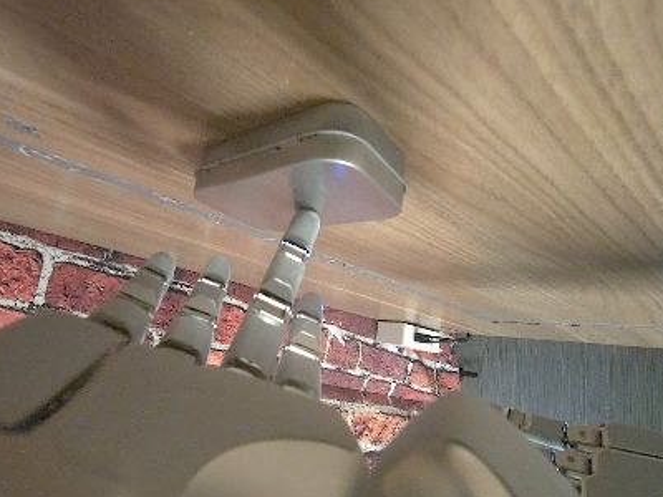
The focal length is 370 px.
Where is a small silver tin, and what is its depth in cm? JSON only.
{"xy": [302, 164], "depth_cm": 13.3}
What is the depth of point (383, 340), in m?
0.800
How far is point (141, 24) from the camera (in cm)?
11.1
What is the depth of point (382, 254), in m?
0.309
